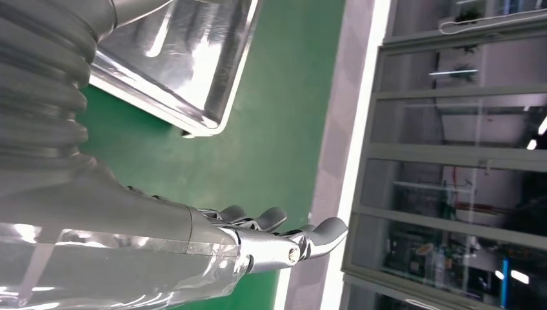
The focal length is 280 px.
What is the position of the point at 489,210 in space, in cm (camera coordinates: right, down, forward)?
(179.1, 43.0, 227.7)

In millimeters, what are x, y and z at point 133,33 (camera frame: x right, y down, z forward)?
(-117, -104, 230)

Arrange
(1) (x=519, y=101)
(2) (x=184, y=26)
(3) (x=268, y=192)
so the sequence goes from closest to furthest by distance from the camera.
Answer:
(2) (x=184, y=26)
(3) (x=268, y=192)
(1) (x=519, y=101)

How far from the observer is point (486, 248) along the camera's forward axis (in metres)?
2.223

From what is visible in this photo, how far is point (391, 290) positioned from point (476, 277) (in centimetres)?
66.7

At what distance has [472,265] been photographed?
2257mm

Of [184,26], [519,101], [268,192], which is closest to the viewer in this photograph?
[184,26]

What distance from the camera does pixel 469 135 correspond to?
2.481 metres

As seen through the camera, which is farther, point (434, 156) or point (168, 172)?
point (434, 156)

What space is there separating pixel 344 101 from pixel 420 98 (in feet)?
2.749

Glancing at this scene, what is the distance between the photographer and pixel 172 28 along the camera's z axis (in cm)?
25.9

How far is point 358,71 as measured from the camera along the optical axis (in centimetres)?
264.7

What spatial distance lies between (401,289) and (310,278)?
79.1 cm

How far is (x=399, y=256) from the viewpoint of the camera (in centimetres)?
256.3

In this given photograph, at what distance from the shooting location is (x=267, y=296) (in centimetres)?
64.4

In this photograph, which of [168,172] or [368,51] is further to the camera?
[368,51]

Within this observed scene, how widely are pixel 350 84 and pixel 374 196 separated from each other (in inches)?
43.49

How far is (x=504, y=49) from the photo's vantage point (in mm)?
2401

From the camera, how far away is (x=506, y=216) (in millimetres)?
2207

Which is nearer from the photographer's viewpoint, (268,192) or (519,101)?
(268,192)

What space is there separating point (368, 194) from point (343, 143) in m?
0.612

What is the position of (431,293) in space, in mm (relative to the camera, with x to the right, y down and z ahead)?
(1287, 1101, 2239)

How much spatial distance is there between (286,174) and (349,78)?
2.186 metres
